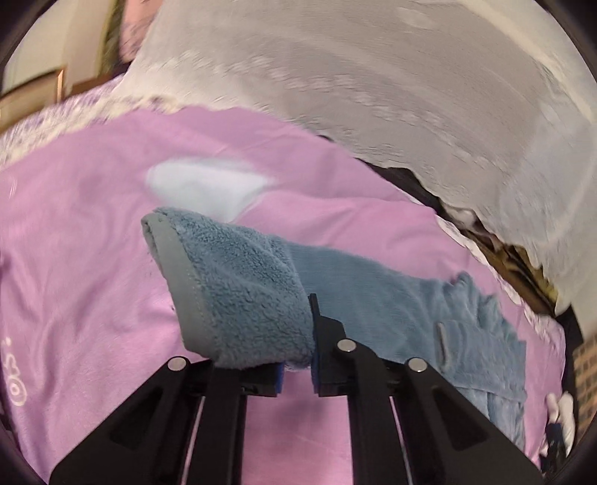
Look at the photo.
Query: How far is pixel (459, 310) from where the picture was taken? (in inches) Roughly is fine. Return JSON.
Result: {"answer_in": 11}
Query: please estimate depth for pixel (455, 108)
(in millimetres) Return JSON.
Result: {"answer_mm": 379}
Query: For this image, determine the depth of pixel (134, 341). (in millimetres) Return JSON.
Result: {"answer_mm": 127}
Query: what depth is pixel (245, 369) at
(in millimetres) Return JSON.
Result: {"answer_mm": 67}
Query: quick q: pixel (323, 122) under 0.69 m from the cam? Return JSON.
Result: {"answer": true}
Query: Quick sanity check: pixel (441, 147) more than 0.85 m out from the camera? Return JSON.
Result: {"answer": false}
